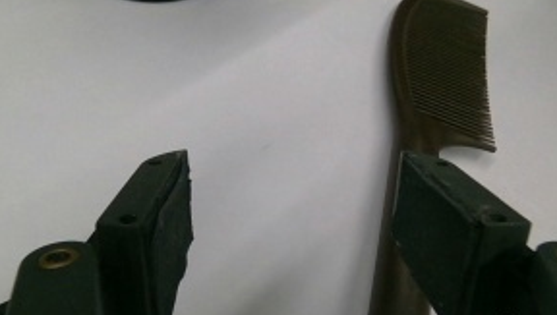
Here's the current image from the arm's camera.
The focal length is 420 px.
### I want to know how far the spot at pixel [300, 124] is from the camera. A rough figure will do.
roughly 7 inches

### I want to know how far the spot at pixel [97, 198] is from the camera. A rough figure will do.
roughly 6 inches

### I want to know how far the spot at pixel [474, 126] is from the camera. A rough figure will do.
roughly 7 inches

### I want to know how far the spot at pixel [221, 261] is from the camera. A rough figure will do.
roughly 6 inches

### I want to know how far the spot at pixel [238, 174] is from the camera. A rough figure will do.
roughly 6 inches

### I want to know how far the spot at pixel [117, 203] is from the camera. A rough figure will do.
roughly 3 inches

